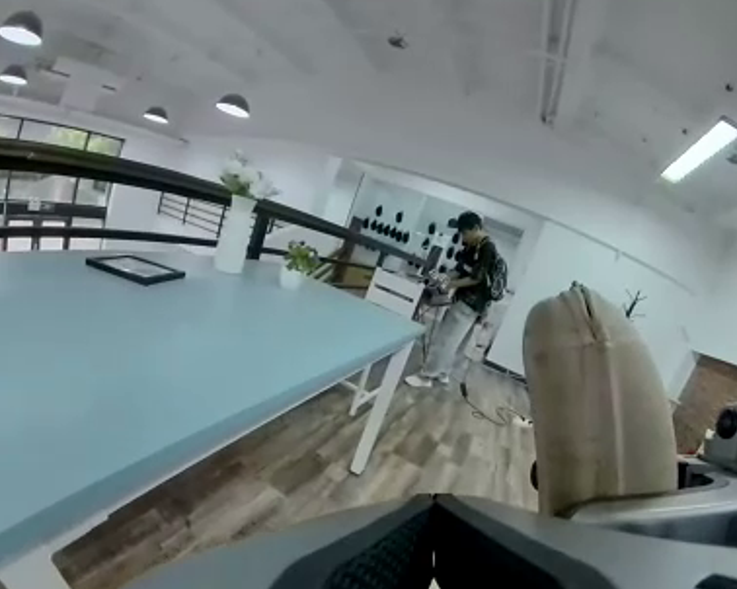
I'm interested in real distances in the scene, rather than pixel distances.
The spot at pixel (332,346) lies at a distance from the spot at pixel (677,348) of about 14.8 ft.
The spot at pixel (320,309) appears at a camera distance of 2.8 ft.
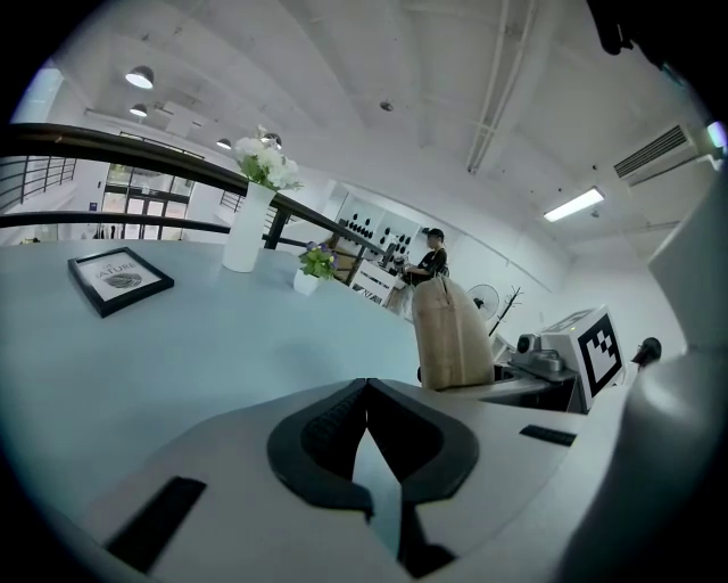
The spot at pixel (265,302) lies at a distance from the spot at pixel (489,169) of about 13.7 ft.
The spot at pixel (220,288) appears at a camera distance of 1.0 ft.
